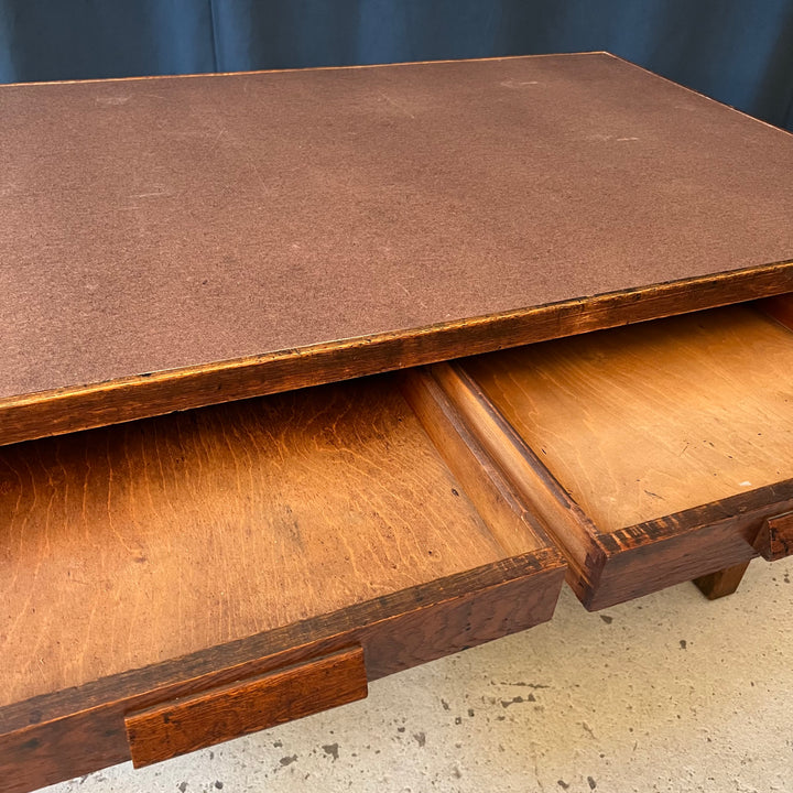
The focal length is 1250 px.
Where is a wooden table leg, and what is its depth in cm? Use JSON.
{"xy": [721, 582], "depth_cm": 139.4}
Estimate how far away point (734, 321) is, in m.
1.435
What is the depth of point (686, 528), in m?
1.051
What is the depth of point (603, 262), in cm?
123.5
